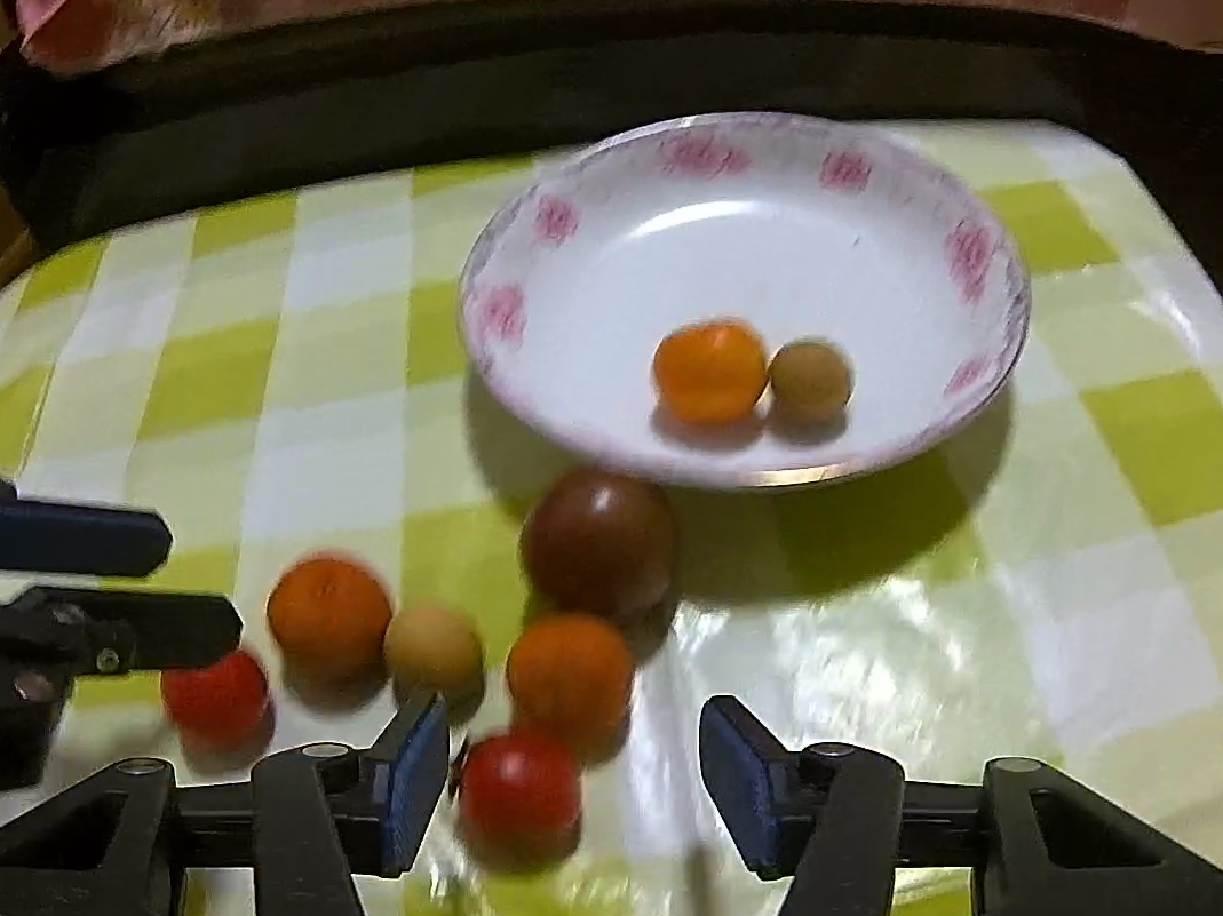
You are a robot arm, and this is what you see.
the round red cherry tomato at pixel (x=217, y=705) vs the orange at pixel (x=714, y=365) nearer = The round red cherry tomato.
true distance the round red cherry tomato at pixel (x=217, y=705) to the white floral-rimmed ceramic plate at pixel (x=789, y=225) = 24.9 centimetres.
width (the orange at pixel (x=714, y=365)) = 3.2 centimetres.
